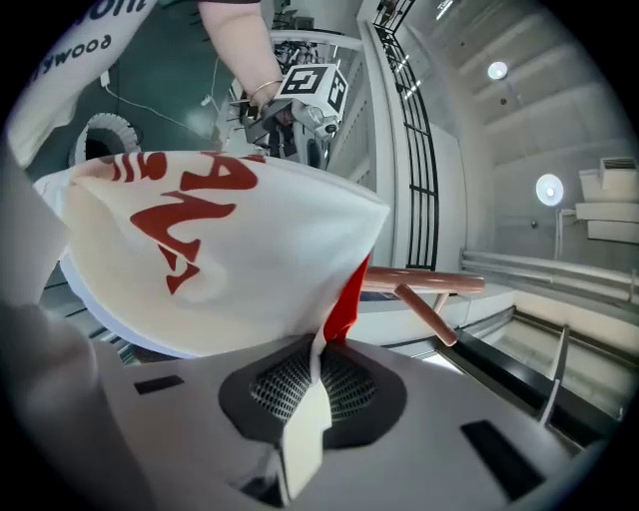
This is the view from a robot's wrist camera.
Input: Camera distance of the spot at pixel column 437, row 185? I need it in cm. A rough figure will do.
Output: 213 cm
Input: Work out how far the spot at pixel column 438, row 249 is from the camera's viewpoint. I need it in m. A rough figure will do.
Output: 2.31 m
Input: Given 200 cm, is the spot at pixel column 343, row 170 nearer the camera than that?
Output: No
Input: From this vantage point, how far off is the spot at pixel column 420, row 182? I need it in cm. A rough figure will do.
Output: 209 cm
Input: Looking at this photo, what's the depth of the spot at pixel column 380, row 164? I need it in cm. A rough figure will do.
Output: 179 cm
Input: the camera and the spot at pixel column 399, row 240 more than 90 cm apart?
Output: Yes
